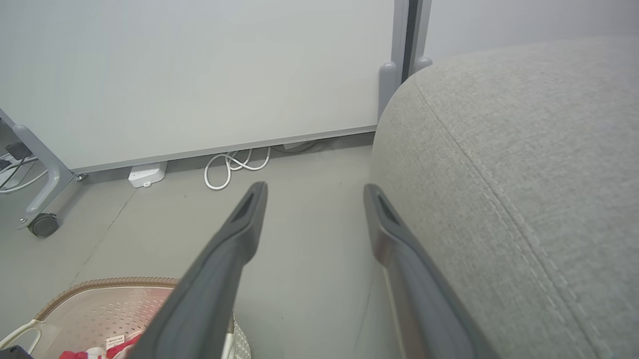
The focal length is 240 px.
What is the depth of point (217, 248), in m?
0.073
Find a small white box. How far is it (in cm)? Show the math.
Location: (147, 174)
Opposite edges: (128, 178), (164, 173)
Apparent size = √((164 - 128)² + (178 - 173)²) = 36 px
True size ≈ 10.3 cm
Distance from the camera = focal length × true size / apparent size = 240 × 10.3 / 36 = 68.7 cm
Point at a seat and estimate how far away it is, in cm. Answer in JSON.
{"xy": [524, 150], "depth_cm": 14.4}
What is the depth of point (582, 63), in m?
0.190
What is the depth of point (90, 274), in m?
0.523
